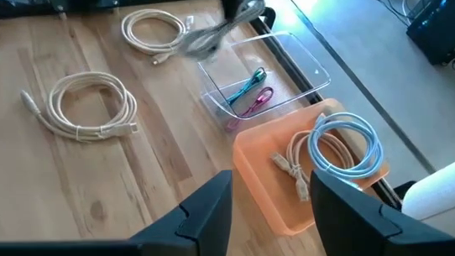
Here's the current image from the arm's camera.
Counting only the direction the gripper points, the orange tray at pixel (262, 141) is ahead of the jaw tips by 41.4 cm.
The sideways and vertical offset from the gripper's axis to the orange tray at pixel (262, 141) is 1.4 cm to the right and 15.2 cm down.
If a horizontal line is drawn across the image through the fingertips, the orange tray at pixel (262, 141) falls above it.
